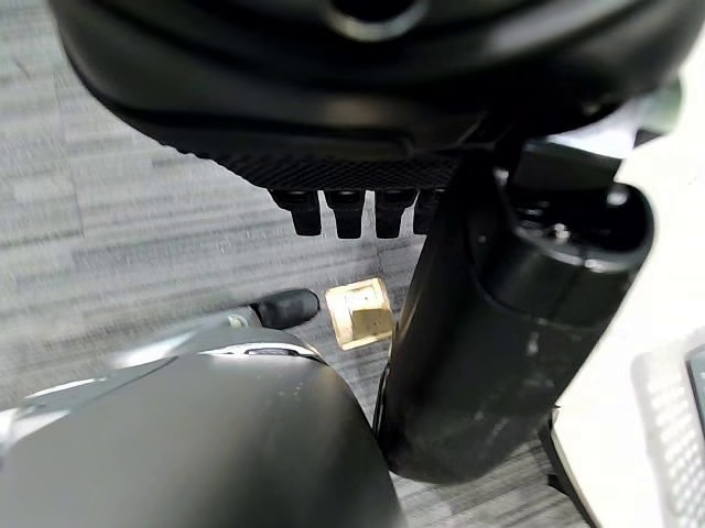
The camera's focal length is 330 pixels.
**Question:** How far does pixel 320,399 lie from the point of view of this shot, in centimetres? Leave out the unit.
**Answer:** 10.4

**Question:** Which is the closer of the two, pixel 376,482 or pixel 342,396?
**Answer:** pixel 376,482

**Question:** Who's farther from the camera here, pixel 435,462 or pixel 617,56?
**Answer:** pixel 435,462

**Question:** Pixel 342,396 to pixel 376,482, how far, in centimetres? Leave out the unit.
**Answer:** 2.7

